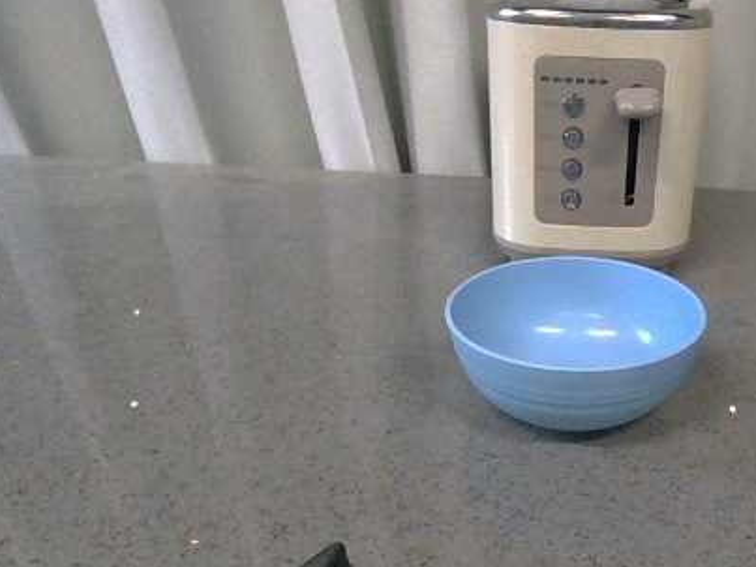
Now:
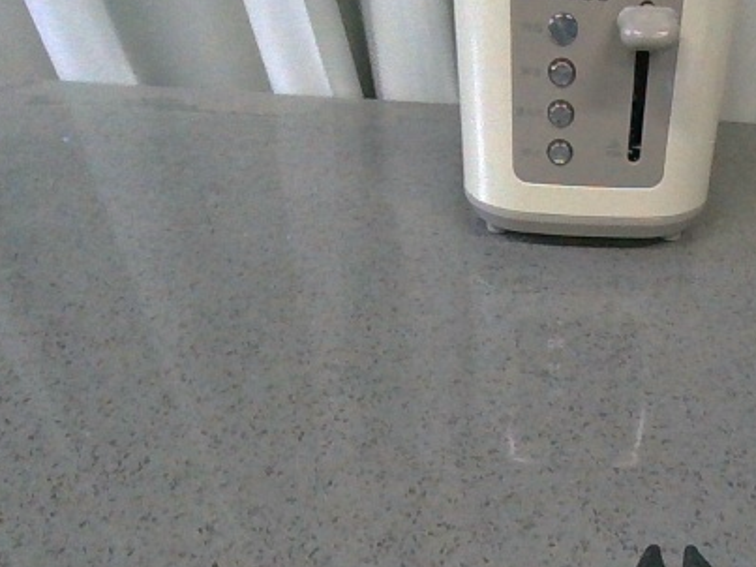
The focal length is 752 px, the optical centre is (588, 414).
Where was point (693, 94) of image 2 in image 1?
[674, 154]
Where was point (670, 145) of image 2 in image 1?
[658, 193]
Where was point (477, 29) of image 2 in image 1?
[508, 106]
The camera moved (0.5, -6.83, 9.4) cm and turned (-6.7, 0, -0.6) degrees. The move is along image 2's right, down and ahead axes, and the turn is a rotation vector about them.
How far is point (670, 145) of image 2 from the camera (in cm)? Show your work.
In image 1: (658, 193)
Lens distortion: small
Without the rotation = (658, 193) rotated by (6.7, 0, 0.6) degrees = (664, 94)
Shift in y = 94 - 145 = -51 px
Pixels from centre = 94 - 414 = -320 px
Depth = (focal length * move down - pixels from centre * move ahead) / shift = (752 * (-6.83) - (-320) * 9.4) / (-51) = (-5136.16 - (-3008)) / (-51) = -2128.16 / (-51) = 41.7 cm
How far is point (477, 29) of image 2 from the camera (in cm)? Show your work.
In image 1: (508, 106)
Lens distortion: small
Without the rotation = (508, 106) rotated by (6.7, 0, 0.6) degrees = (507, -3)
Shift in y = -3 - 29 = -32 px
Pixels from centre = -3 - 414 = -417 px
Depth = (focal length * move down - pixels from centre * move ahead) / shift = (752 * (-6.83) - (-417) * 9.4) / (-32) = (-5136.16 - (-3919.8)) / (-32) = -1216.36 / (-32) = 38.0 cm
